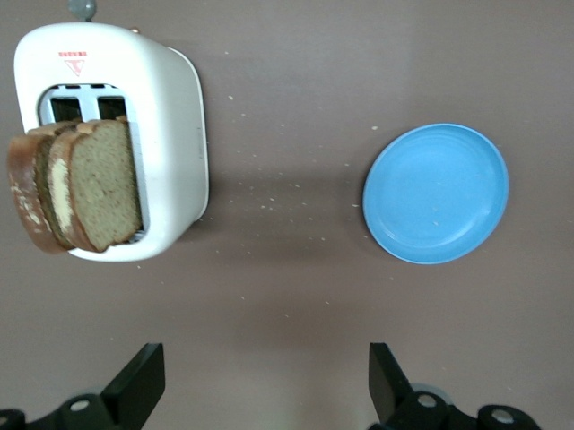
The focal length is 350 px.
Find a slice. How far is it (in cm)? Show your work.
Location: (91, 169)
Endpoints: (84, 123), (101, 250)
Size in pixels = √((101 - 84)² + (250 - 123)²) = 128 px
Actual size ≈ 10.6 cm
Depth = focal length × actual size / size in pixels = 350 × 10.6 / 128 = 29.0 cm
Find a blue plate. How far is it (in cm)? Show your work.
Location: (435, 196)
Endpoints: (364, 193), (508, 193)
Size in pixels = 508 - 364 = 144 px
Actual size ≈ 19.9 cm
Depth = focal length × actual size / size in pixels = 350 × 19.9 / 144 = 48.4 cm
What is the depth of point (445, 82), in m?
0.46
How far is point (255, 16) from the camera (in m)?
0.43
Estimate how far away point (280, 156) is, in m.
0.48
